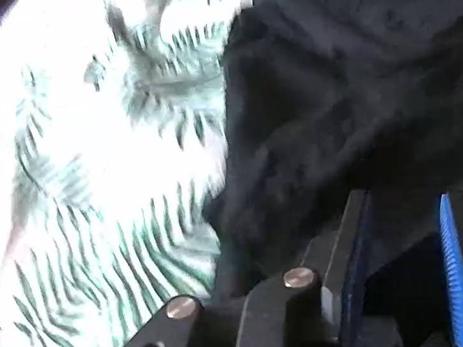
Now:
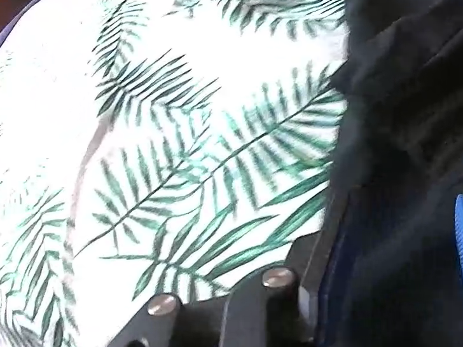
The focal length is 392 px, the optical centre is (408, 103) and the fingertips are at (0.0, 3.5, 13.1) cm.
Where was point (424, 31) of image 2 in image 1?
[310, 141]
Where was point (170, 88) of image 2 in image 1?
[73, 188]
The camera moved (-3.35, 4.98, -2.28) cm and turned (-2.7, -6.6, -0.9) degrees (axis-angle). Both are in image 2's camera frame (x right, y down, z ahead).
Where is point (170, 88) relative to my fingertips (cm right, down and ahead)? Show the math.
Same point in image 1: (73, 188)
Lens distortion: too large to triangulate
Depth by eye ≈ 21.7 cm
Right of the camera ≈ -15.2 cm
Down from the camera ≈ -1.0 cm
From the fingertips = (right, down, depth) - fingertips = (-15.2, -1.0, 21.7) - (0.0, 3.5, 13.1) = (-15.2, -4.5, 8.6) cm
Between the fingers? no
